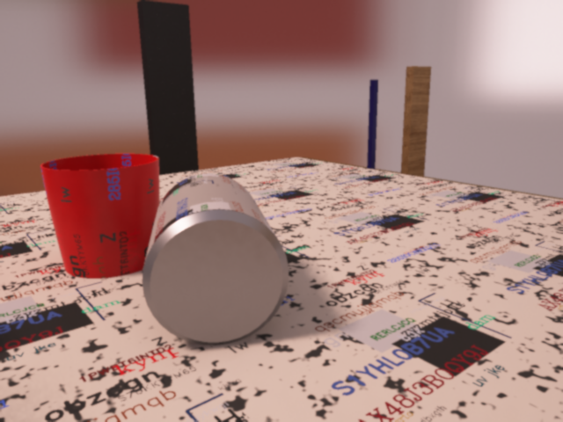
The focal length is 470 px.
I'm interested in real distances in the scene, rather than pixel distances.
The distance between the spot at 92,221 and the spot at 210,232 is 13.4 cm.
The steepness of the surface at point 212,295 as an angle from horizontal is 90 degrees.
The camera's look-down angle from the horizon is 15 degrees.
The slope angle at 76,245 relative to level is 85 degrees.
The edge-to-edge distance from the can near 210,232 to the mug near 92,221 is 1.8 cm.
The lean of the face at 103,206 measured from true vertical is 4 degrees.
